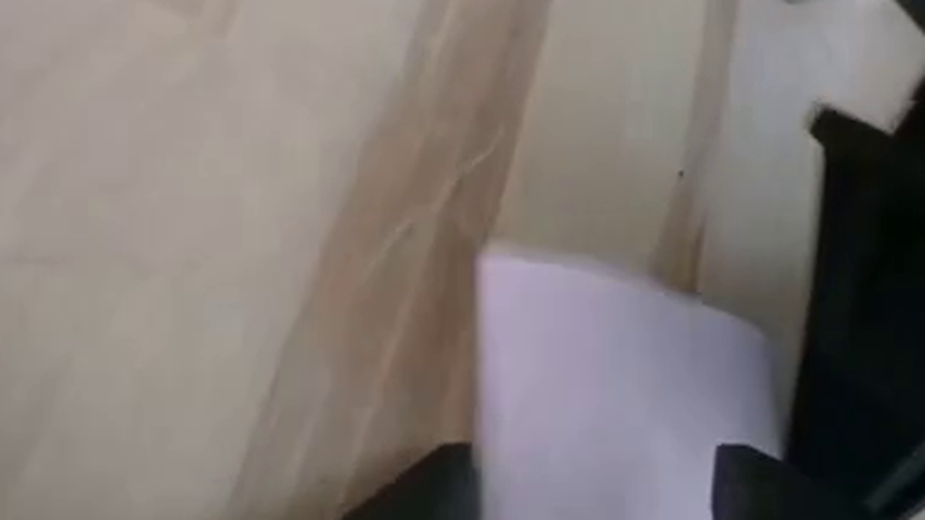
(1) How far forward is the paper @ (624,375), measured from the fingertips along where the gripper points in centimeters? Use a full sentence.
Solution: Along the gripper's pointing direction, the paper lies ahead of the fingertips by 0.9 cm.
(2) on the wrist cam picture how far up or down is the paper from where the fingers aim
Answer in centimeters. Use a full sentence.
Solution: In the wrist camera image, the vertical offset of the paper from the gripper's pointing line is 1.2 cm up.
